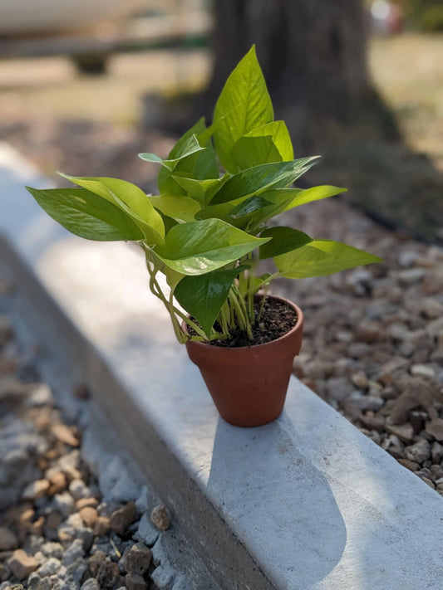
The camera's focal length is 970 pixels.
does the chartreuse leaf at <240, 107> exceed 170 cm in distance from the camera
Nope
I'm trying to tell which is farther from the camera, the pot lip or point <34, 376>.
Point <34, 376>
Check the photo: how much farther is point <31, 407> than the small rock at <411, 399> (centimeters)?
About 20.0 cm
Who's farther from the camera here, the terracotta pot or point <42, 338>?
Point <42, 338>
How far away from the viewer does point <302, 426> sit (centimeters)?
About 87.0 cm
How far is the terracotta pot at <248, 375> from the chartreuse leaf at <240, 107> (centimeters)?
About 23.0 cm
